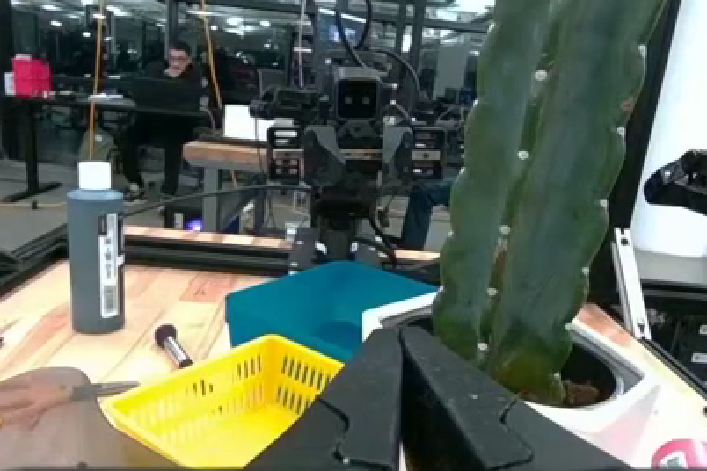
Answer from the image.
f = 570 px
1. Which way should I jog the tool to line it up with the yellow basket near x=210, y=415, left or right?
Left.
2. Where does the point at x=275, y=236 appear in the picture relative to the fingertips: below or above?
Above.
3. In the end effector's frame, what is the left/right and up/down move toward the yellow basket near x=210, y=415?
11.3 cm left, 19.3 cm down.
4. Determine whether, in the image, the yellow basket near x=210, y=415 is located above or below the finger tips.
Below.
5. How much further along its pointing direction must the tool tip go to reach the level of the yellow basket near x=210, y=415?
Roughly 25.0 cm.
